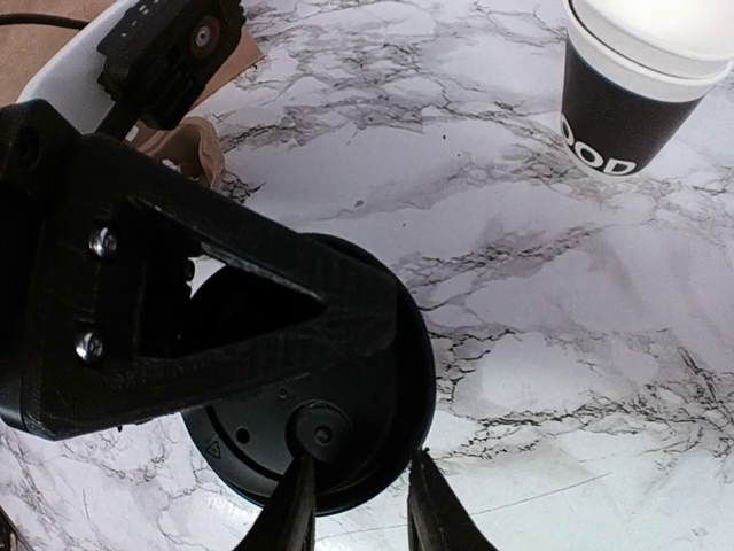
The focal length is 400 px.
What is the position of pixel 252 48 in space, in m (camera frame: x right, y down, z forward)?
(-0.095, -0.203, 0.313)

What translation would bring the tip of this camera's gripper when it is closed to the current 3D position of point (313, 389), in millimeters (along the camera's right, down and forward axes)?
(-13, -20, 8)

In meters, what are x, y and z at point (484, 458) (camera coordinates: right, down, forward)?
(0.069, 0.101, 0.190)

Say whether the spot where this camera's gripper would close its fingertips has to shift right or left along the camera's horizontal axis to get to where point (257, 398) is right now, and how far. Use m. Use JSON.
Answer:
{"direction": "left", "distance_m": 0.030}

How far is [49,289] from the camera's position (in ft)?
0.202

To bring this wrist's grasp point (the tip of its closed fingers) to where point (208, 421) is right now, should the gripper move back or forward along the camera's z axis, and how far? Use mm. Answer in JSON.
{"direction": "forward", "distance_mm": 17}

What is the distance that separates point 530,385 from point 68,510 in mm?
404

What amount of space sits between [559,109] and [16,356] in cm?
30.1

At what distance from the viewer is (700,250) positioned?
18.2cm

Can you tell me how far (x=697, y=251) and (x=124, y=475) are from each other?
0.437 metres

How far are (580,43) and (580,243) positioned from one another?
11.6cm

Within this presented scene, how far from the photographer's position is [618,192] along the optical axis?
8.16 inches

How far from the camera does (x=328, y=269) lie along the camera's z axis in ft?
0.260

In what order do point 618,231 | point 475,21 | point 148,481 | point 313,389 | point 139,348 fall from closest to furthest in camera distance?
point 139,348
point 313,389
point 618,231
point 148,481
point 475,21

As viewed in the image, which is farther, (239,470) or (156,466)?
(156,466)

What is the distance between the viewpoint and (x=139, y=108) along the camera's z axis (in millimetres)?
101

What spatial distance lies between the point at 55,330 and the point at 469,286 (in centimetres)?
20.1

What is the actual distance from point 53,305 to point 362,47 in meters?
0.312

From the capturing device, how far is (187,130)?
0.877 feet

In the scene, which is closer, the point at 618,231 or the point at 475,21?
the point at 618,231

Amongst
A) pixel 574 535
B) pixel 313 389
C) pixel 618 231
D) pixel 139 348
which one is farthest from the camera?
pixel 618 231

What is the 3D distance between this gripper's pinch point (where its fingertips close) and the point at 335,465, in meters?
0.008

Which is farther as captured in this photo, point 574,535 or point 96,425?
point 574,535

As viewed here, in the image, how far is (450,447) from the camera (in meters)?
0.197

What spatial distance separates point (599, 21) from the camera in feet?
0.368

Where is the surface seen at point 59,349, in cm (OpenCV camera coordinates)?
(-5.8, 1.5, 6.1)

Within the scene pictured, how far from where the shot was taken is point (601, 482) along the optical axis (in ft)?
0.547
